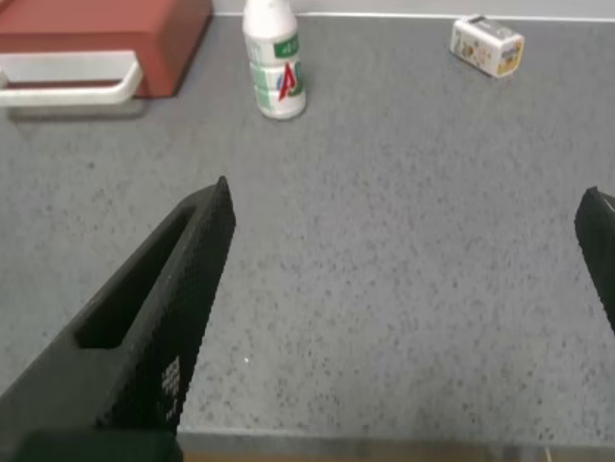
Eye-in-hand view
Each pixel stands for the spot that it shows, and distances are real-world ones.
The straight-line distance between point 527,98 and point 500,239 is twenty-one centimetres.
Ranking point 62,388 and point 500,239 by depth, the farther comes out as point 500,239.
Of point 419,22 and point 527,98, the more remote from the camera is point 419,22.
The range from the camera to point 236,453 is thirty-one centimetres.
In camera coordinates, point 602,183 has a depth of forty centimetres.
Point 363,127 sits forty-nine centimetres from the camera.
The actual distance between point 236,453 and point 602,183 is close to thirty-seven centimetres.
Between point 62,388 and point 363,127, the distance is forty-four centimetres.
